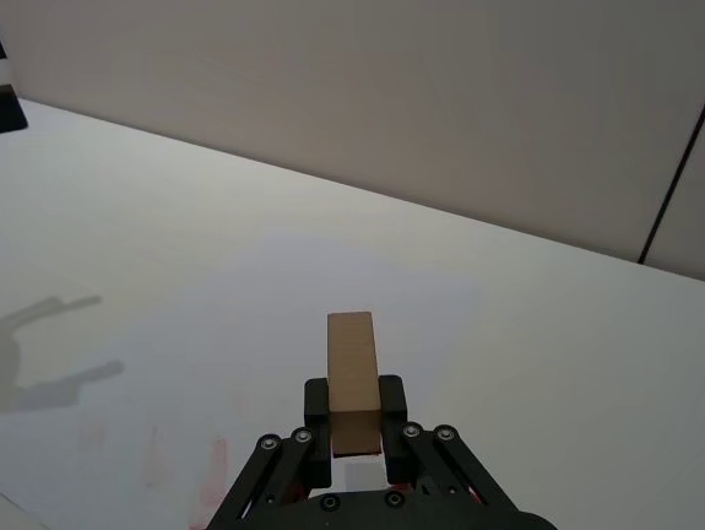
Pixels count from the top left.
What's the distance between the stamp @ (x=353, y=371) and pixel (x=44, y=282)? (Unit: m) -> 0.321 metres.
How far is the stamp @ (x=353, y=371) from me, looking through this camera? (Unit: m) -> 0.169 metres.
For this image, determine the depth of pixel (x=472, y=99). (Unit: m) -> 0.454 metres.
So how far away from us is pixel (x=511, y=412) in this picture? (Unit: m) -> 0.302 metres.
Can you tell me whether pixel (x=44, y=282) or pixel (x=505, y=465) is closer to the camera? -> Pixel (x=505, y=465).
